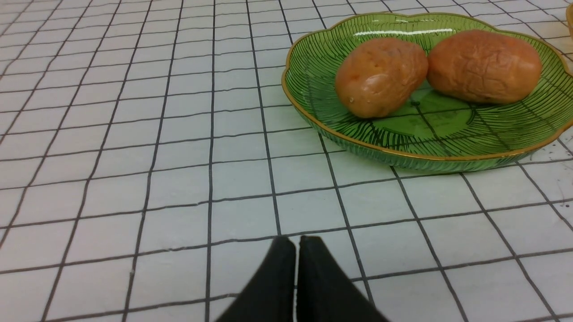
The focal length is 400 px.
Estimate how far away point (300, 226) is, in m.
0.279
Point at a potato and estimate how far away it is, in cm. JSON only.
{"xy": [484, 68], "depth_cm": 34.0}
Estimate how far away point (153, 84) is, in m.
0.429
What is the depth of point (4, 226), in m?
0.291
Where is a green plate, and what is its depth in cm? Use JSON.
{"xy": [484, 135], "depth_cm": 34.1}
